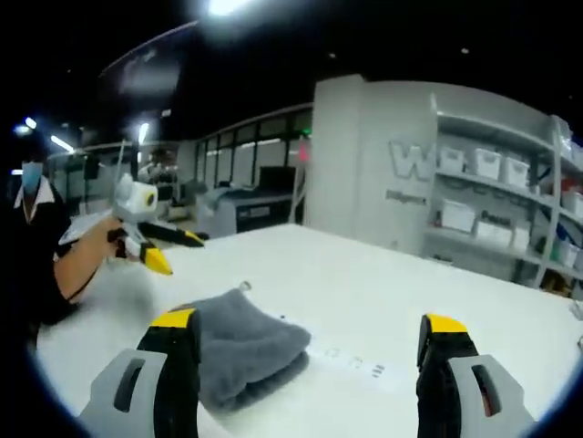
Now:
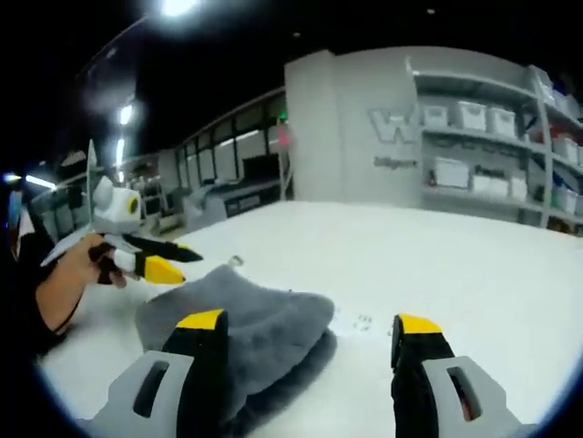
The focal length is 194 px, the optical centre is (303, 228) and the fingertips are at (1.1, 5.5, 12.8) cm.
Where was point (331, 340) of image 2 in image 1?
[304, 366]
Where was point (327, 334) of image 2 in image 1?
[302, 360]
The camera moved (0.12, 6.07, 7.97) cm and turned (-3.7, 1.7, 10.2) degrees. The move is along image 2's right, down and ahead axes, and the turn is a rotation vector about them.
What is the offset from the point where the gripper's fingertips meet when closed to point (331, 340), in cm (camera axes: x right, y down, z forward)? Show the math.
In image 1: (304, 366)
Lens distortion: too large to triangulate
Depth by eye ≈ 17.9 cm
Right of the camera ≈ 3.0 cm
Down from the camera ≈ 11.9 cm
Offset = (right, down, depth) - fingertips = (3.0, 11.9, 17.9) - (1.1, 5.5, 12.8) = (1.9, 6.4, 5.1) cm
Is that point where the fingertips would close? no
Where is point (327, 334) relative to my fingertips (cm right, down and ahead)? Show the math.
In image 1: (302, 360)
Lens distortion: too large to triangulate
Depth by eye ≈ 18.8 cm
Right of the camera ≈ 2.7 cm
Down from the camera ≈ 11.6 cm
Offset = (right, down, depth) - fingertips = (2.7, 11.6, 18.8) - (1.1, 5.5, 12.8) = (1.6, 6.1, 6.0) cm
Is that point where the fingertips would close? no
